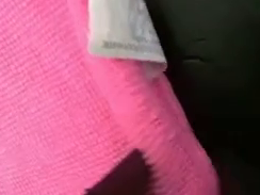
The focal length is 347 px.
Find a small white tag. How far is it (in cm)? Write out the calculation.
Location: (124, 25)
Opposite edges: (88, 25), (152, 23)
Apparent size = √((152 − 88)² + (25 − 23)²) = 64 px
Physical size ≈ 1.7 cm
Distance from the camera = focal length × physical size ÷ apparent size = 347 × 1.7 ÷ 64 = 9.2 cm
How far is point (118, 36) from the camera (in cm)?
9.2
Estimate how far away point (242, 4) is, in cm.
8.7
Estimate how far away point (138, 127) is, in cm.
9.7
